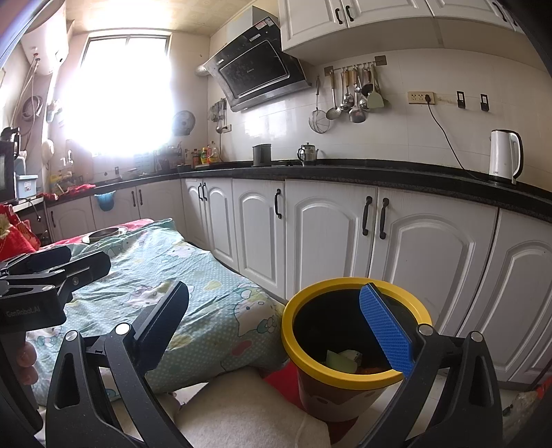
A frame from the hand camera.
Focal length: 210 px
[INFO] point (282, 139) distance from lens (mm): 1522
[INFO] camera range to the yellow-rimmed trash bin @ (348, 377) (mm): 204
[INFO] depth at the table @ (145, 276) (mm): 368
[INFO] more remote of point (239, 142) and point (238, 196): point (239, 142)
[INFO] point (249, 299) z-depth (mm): 318
